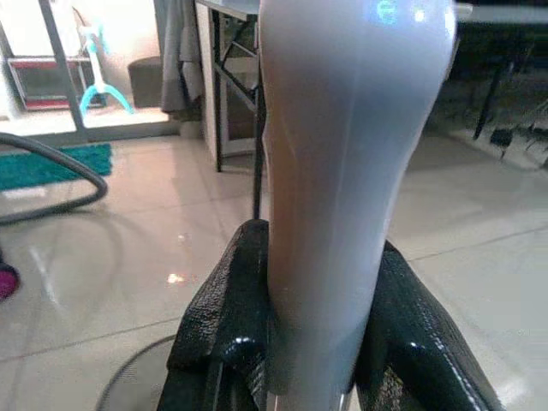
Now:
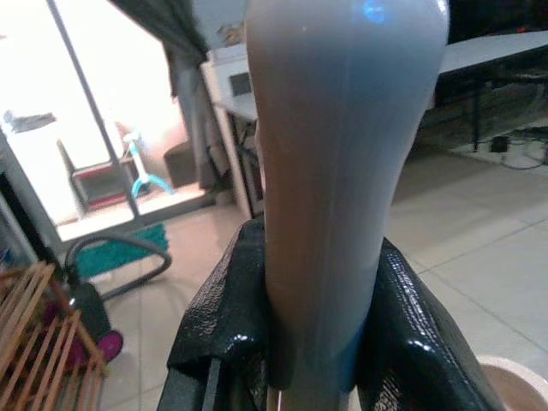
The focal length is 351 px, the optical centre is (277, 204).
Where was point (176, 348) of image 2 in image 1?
on the gripper
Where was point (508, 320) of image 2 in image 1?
[492, 338]
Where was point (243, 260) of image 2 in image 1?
on the gripper
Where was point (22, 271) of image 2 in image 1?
out of view
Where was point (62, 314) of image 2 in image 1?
out of view
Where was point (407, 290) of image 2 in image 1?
on the gripper
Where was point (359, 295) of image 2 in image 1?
on the gripper
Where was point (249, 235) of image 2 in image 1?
on the gripper
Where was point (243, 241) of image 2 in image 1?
on the gripper
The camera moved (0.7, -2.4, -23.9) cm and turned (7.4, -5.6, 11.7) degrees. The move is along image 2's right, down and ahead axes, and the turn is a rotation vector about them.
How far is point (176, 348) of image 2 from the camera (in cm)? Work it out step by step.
Same point in image 1: it moves with the camera, so can't triangulate
Estimated depth: about 5.7 cm
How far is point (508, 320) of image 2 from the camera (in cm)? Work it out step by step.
Same point in image 1: (492, 338)
Lens distortion: small
Corrected for the turn = (492, 338) rotated by (-7.4, 5.6, -11.7) degrees = (588, 347)
Shift in x = 588 - 508 = 80 px
Pixels from centre = 588 - 277 = 311 px
Depth = (focal length * move right - pixels from centre * move ahead) / shift = (351 * 0.7 - 311 * (-23.9)) / 80 = (245.7 - (-7432.9)) / 80 = 7678.6 / 80 = 96.0 cm
